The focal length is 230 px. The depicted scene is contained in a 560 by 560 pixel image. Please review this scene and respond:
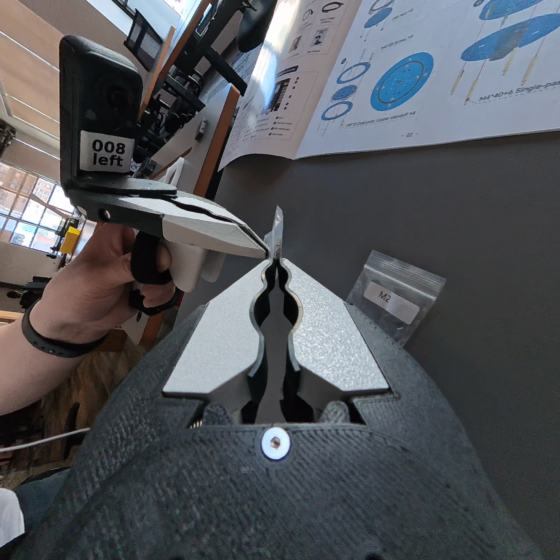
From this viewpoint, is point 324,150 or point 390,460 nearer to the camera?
point 390,460

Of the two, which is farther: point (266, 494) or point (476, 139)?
point (476, 139)

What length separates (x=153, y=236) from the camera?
0.162 meters

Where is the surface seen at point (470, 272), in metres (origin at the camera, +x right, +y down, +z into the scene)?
(0.086, -0.003, 0.106)

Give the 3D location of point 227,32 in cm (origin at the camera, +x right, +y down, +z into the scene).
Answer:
(-71.3, -333.0, 316.5)

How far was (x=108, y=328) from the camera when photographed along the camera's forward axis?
0.723 feet

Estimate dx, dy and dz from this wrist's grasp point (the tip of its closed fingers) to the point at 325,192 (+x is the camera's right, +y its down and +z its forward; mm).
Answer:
(37, -55, 30)

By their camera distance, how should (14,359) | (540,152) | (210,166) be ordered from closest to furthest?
(540,152)
(14,359)
(210,166)

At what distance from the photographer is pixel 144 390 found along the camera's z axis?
0.065 metres

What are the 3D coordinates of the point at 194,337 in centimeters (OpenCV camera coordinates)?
(-3.0, 2.0, 8.1)

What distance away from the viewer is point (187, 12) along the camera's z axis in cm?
139.4

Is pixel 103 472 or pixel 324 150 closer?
pixel 103 472

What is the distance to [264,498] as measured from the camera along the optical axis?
43 millimetres

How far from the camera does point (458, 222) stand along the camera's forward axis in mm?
115

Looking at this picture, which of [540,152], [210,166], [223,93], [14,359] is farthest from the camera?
[223,93]

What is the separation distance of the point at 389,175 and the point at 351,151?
0.141 feet

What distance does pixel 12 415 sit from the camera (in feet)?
15.863

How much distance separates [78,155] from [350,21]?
262mm

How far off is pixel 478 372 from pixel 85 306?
25.9 cm

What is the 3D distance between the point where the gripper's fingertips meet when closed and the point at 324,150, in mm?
110

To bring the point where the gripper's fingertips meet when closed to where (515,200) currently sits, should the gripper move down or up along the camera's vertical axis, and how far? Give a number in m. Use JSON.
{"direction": "up", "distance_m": 0.021}

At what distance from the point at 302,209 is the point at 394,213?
78mm

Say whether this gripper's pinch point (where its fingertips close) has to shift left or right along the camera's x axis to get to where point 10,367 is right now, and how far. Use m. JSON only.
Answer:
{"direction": "left", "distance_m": 0.253}

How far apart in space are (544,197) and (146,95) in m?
2.495

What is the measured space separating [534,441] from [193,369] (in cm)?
11.7

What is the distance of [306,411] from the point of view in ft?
0.469

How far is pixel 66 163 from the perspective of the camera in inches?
7.06
